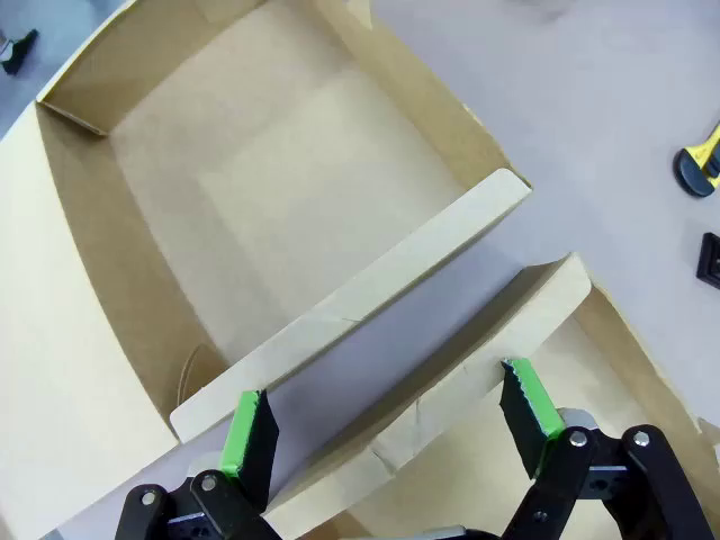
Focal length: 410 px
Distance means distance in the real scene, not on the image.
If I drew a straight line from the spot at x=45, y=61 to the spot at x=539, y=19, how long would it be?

Straight line: 47.4 centimeters.

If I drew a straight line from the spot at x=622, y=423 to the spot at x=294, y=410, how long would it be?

Straight line: 21.4 centimeters.

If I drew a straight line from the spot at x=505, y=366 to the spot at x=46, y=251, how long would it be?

Straight line: 22.8 centimeters.

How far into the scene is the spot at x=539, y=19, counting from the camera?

Roughly 23.8 centimeters from the viewpoint.

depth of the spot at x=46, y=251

Depth: 17.5 centimeters.

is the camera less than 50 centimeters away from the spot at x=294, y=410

Yes.

